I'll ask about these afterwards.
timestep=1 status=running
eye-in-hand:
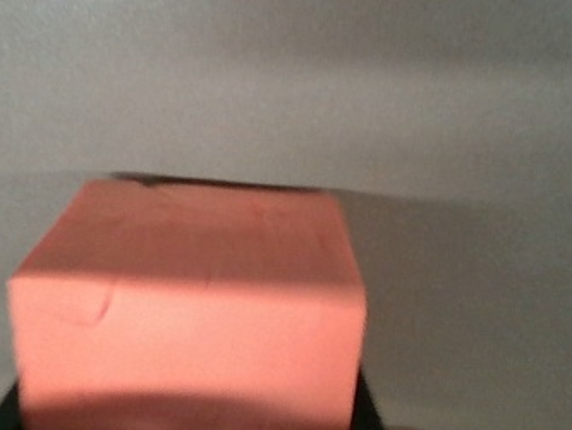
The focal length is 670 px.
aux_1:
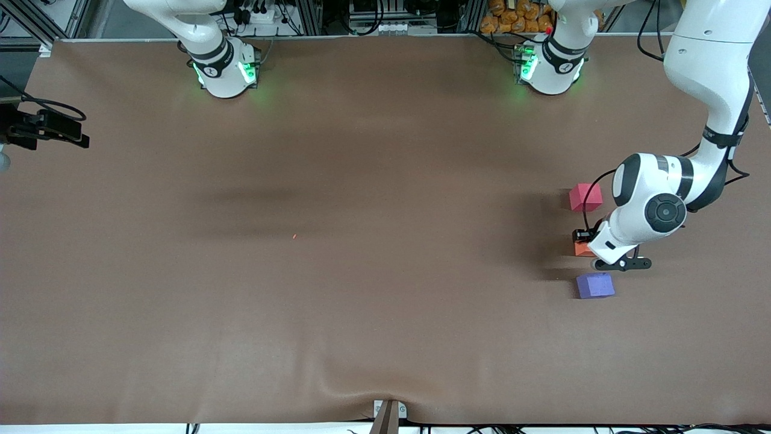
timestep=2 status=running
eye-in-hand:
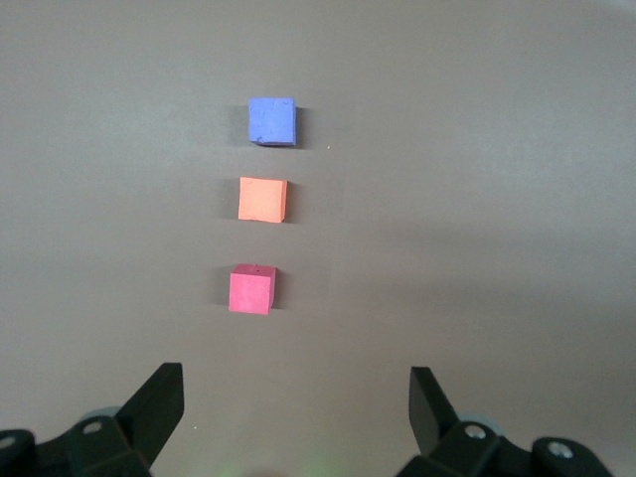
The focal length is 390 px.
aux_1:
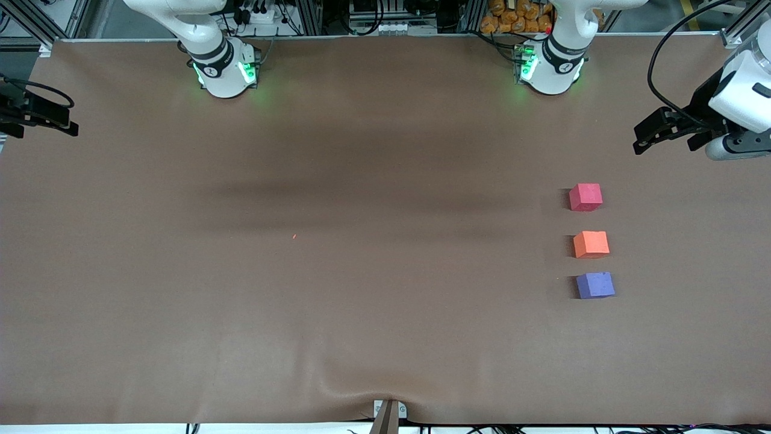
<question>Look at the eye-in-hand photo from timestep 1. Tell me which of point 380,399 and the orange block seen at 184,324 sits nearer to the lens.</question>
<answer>the orange block seen at 184,324</answer>
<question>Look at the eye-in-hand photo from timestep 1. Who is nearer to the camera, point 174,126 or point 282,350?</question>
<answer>point 282,350</answer>
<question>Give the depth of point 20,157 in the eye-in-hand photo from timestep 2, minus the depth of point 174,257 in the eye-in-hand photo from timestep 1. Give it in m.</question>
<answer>0.465 meters</answer>
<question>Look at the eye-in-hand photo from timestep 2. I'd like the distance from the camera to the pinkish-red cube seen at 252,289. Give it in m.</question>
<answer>approx. 0.569 meters</answer>
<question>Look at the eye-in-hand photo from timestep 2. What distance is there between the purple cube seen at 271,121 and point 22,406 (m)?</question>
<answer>approx. 0.655 meters</answer>
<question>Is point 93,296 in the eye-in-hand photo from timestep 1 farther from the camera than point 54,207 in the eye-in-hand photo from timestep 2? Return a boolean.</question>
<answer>false</answer>
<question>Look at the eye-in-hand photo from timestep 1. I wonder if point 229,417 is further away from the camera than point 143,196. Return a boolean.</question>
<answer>false</answer>
